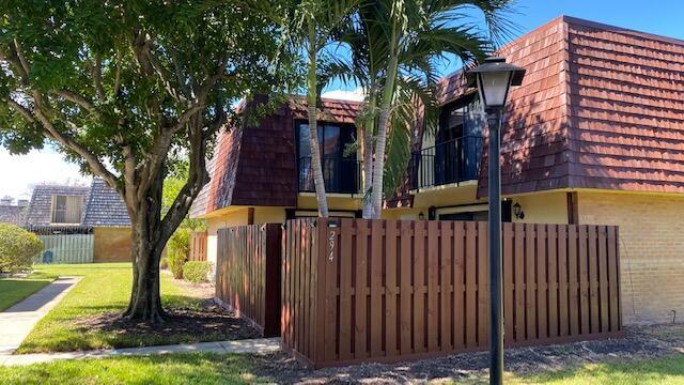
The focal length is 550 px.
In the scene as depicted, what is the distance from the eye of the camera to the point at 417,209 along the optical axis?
16.1 metres

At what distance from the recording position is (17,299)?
556 inches

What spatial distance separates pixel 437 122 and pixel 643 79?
4.34m

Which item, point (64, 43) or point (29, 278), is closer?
point (64, 43)

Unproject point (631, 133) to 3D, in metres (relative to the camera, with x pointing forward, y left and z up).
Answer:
(10.55, -5.51, 1.13)

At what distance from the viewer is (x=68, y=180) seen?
6281 centimetres

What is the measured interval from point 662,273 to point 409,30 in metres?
6.97

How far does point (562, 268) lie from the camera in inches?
348

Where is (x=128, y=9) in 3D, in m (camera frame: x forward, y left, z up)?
(8.24, 3.18, 2.73)

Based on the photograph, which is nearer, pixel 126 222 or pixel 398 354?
pixel 398 354

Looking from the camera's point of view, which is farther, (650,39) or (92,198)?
(92,198)

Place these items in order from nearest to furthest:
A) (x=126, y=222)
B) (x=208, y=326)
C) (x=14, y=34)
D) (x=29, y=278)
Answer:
(x=14, y=34)
(x=208, y=326)
(x=29, y=278)
(x=126, y=222)

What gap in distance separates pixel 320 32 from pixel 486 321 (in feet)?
17.3

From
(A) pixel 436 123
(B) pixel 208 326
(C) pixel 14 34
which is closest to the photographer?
(C) pixel 14 34

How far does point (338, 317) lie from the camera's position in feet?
23.4

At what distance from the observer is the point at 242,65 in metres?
11.5

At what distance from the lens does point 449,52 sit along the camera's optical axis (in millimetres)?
10172

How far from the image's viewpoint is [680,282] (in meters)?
11.0

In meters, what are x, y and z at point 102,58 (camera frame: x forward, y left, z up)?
(10.14, 4.40, 2.46)

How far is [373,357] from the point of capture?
730 cm

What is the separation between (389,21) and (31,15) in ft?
17.2

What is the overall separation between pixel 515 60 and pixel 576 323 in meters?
5.94

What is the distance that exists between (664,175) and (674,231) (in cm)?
148
